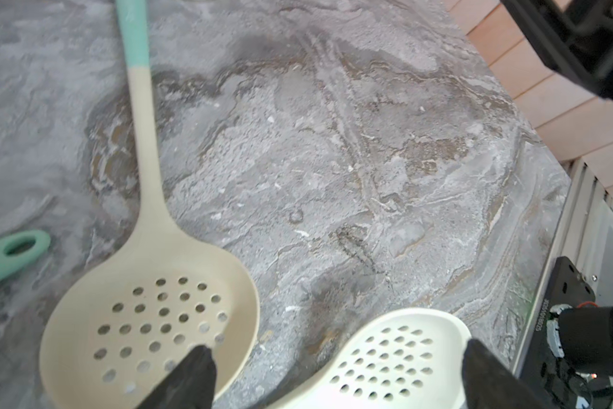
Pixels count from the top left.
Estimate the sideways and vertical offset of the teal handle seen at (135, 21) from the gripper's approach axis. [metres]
Move 0.151 m left and 0.076 m up.
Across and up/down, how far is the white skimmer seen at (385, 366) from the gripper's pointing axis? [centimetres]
You'd move 3.4 cm right and 13.7 cm down.
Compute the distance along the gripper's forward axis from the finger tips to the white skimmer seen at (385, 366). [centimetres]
8.9 cm along the approach axis.
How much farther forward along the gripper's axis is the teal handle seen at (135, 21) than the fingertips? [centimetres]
Looks like 19.7 cm.
